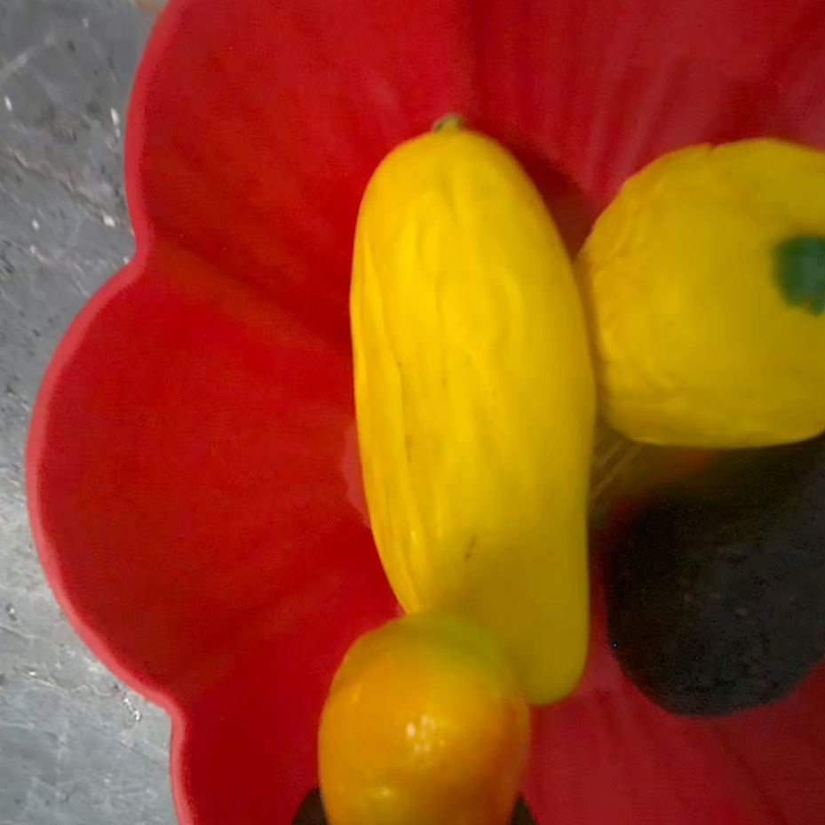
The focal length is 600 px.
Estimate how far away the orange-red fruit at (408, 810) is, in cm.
7.7
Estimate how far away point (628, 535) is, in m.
0.160
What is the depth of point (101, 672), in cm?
17.3
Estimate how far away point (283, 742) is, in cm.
14.3
